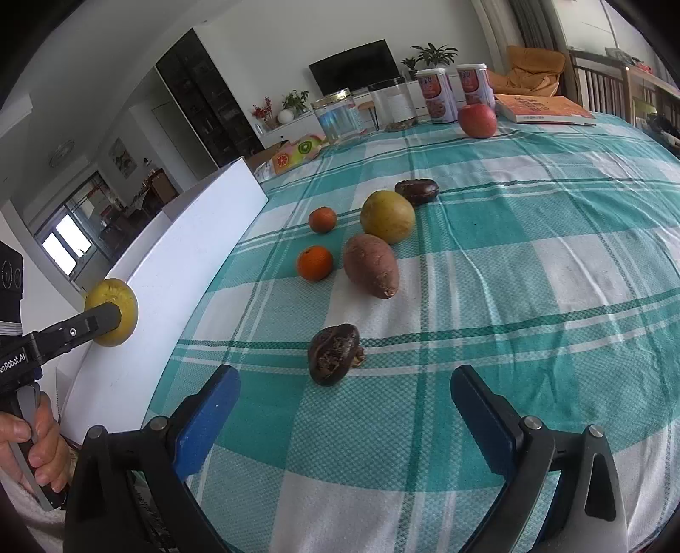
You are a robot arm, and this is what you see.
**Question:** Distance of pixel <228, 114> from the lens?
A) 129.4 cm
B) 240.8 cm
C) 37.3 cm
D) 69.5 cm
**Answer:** B) 240.8 cm

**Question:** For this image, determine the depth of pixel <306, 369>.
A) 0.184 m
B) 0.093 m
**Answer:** A) 0.184 m

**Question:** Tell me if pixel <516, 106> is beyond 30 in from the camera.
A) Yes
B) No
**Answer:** B) No

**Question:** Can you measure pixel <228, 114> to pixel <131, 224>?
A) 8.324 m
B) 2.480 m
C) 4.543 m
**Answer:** B) 2.480 m

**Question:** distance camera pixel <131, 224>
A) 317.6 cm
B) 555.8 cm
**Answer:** A) 317.6 cm

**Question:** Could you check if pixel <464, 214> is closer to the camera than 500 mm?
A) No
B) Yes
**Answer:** B) Yes

